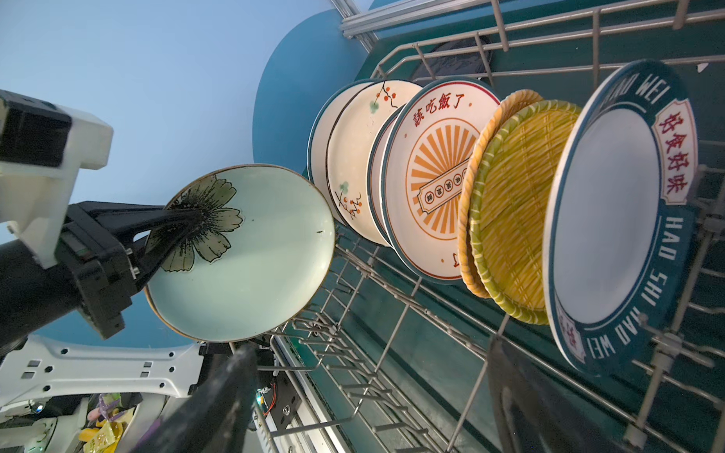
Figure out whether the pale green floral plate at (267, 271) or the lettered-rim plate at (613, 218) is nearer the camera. the lettered-rim plate
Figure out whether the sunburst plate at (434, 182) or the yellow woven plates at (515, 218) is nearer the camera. the yellow woven plates
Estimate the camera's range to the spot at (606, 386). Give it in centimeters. 24.9 cm
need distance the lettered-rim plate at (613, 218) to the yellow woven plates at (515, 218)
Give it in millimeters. 67 mm
